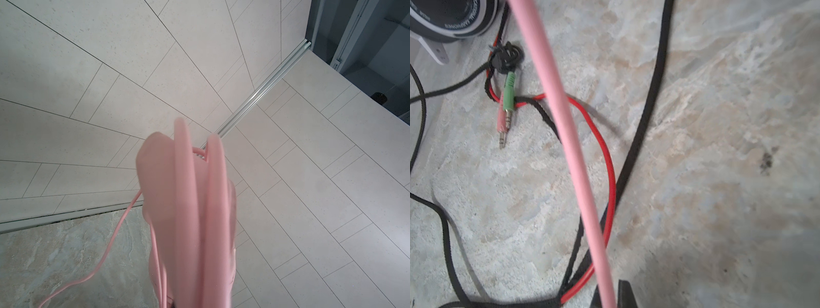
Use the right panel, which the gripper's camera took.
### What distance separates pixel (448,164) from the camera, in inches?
9.7 inches.

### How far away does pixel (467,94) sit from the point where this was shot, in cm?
I'd estimate 26.5 centimeters.

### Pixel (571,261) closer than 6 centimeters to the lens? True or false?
False.

